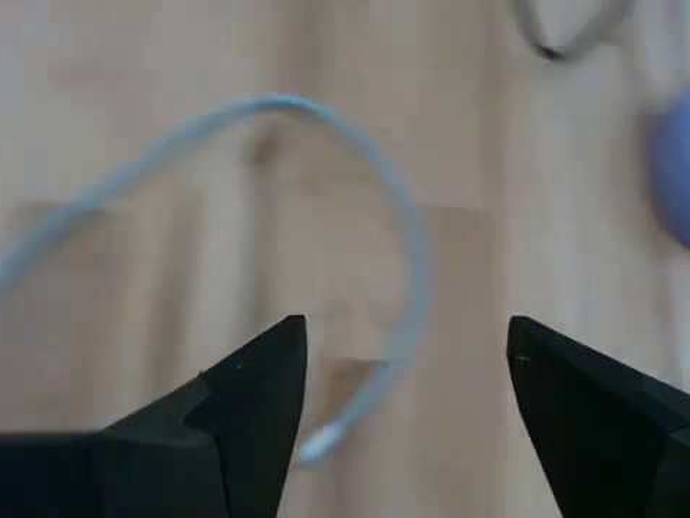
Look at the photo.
Question: Find the distance between the point at (x=177, y=238) and the camera. Use cm.
Answer: about 21.5 cm

Question: Looking at this photo, what's the depth of the point at (x=459, y=482), in cm?
Answer: about 22.1 cm

Question: distance from camera to the point at (x=505, y=279), in cm?
Answer: about 25.2 cm

Question: distance the point at (x=108, y=78) and the point at (x=505, y=279)
Use cm.
Answer: about 22.4 cm

Question: As seen in the photo, which lies farther from the camera: the point at (x=462, y=39) or the point at (x=396, y=310)?
Answer: the point at (x=462, y=39)

Question: How far is the point at (x=476, y=419) from me, looking through this camera, in cm?
Answer: about 23.0 cm

Question: Say how far the point at (x=396, y=310) is from the point at (x=462, y=39). Use cm.
Answer: about 17.5 cm

Question: What's the camera's distance to the point at (x=108, y=78), in cm?
Answer: about 22.3 cm

